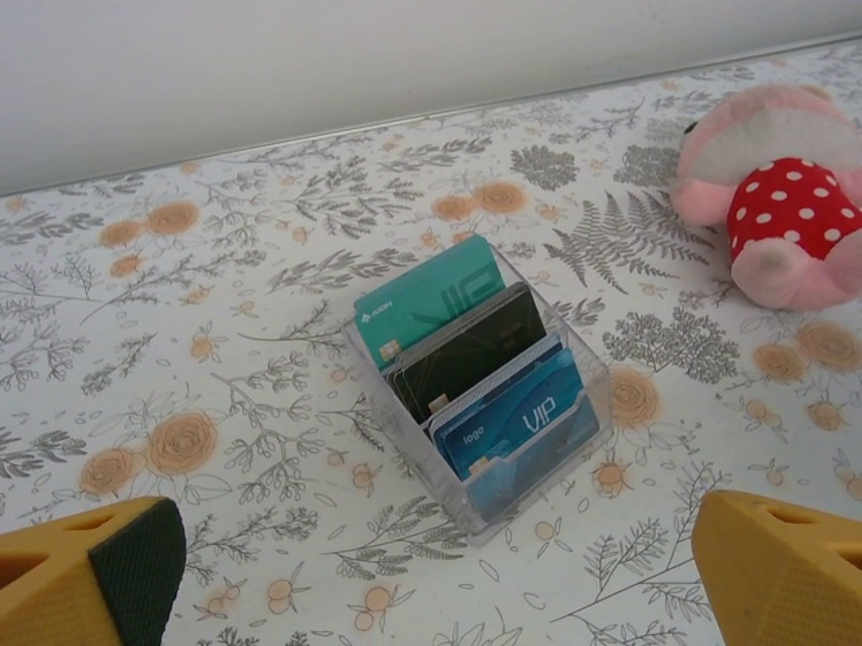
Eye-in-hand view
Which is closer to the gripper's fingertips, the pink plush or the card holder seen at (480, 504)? card holder
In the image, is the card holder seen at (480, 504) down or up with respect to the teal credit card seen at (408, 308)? down
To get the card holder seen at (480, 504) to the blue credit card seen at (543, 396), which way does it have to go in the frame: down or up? up
